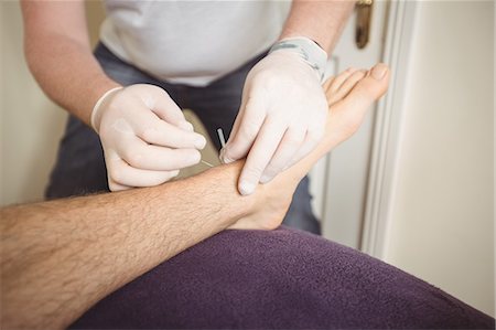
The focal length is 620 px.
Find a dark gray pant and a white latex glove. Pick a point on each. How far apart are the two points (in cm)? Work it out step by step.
Dark gray pant: at (201, 100), depth ≈ 95.1 cm
White latex glove: at (276, 118), depth ≈ 69.2 cm
Gap across the image ≈ 11.3 cm
Depth gap = 95.1 - 69.2 = 25.9 cm
Distance = sqrt(gap across the image^2 + depth gap^2) = sqrt(11.3^2 + 25.9^2) = 28.3 cm
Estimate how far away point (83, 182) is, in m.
0.932
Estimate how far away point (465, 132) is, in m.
0.907
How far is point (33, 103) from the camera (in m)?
1.250
